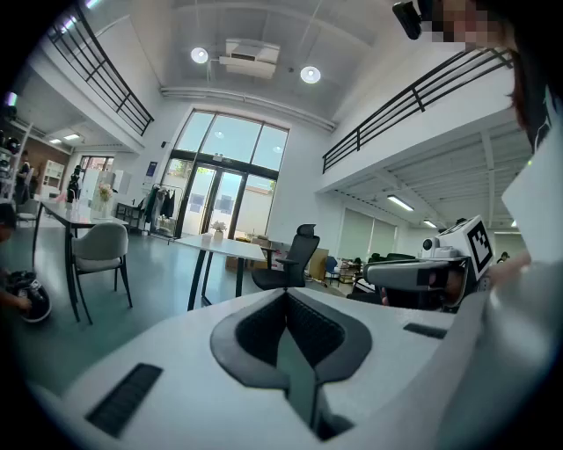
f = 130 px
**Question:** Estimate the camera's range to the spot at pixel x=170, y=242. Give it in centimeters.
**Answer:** About 316.1 centimeters.

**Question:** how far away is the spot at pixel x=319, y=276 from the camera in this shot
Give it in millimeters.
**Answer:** Looks like 3850 millimeters.

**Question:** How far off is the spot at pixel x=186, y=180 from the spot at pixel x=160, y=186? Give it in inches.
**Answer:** Estimated: 30.9 inches.

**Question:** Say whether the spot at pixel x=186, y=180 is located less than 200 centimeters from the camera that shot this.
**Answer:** No.

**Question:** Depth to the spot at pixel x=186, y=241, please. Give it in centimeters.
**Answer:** Approximately 90.9 centimeters.

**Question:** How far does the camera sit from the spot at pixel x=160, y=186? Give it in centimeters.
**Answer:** 297.3 centimeters or so.

